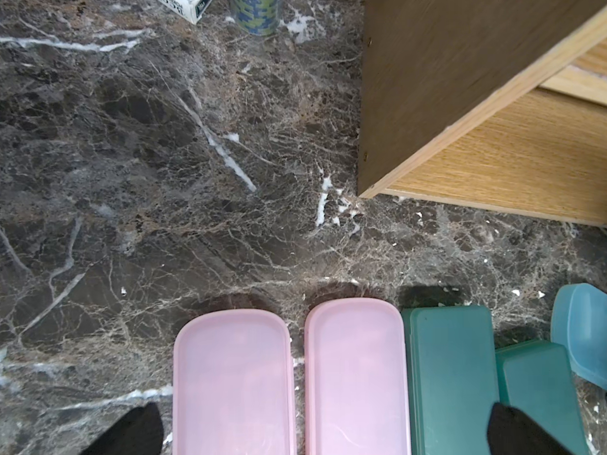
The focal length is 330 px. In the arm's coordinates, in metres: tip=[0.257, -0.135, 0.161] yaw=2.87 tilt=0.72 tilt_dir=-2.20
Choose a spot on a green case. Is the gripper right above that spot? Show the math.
Green case: pixel (448, 335)
Spot straight below the gripper: (273, 356)
Error right in the picture ≈ 0.130 m
Error up in the picture ≈ 0.010 m
Picture right, in the arm's axes = (cos(yaw), sin(yaw)) = (cos(2.87), sin(2.87)) = (-0.963, 0.268)
Picture up, in the arm's axes = (-sin(yaw), cos(yaw)) = (-0.268, -0.963)
Move = error right × picture right + error up × picture up = 0.130 × (-0.963, 0.268) + 0.010 × (-0.268, -0.963) = (-0.128, 0.025) m
New position = tip + move = (0.257, -0.135) + (-0.128, 0.025) = (0.129, -0.110) m
Distance to move = √((-0.128)² + 0.025²) = 0.130 m
Lined up (within 0.02 m)? 0.130 ≥ 0.02, so no
